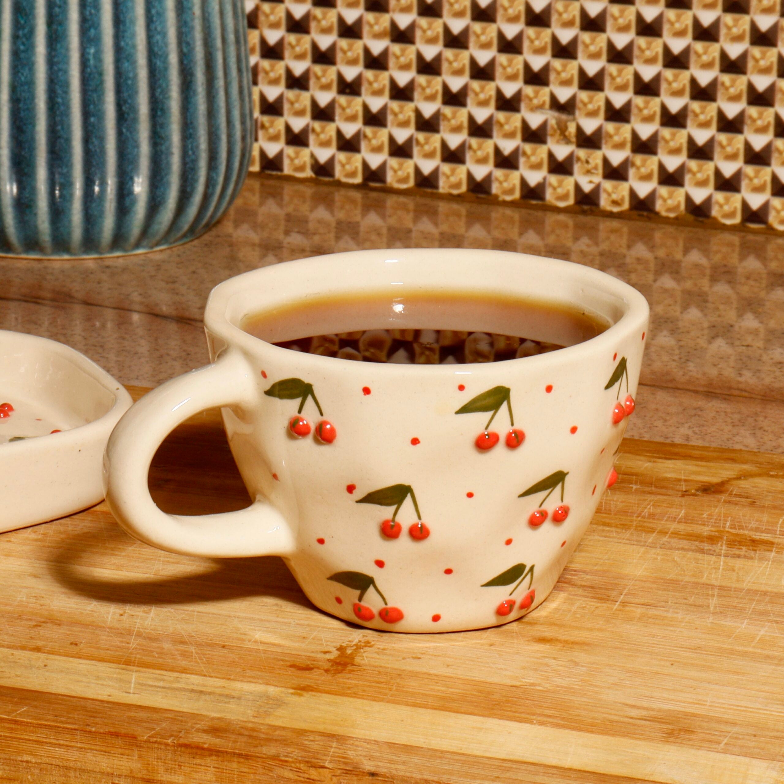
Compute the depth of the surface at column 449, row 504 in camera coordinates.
0.375 metres

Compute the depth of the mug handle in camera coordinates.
0.365 metres

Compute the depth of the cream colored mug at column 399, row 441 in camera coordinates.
0.367 metres

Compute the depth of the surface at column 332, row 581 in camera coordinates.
0.393 metres

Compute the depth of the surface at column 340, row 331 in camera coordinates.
0.426 metres

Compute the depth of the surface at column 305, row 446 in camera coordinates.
0.375 metres

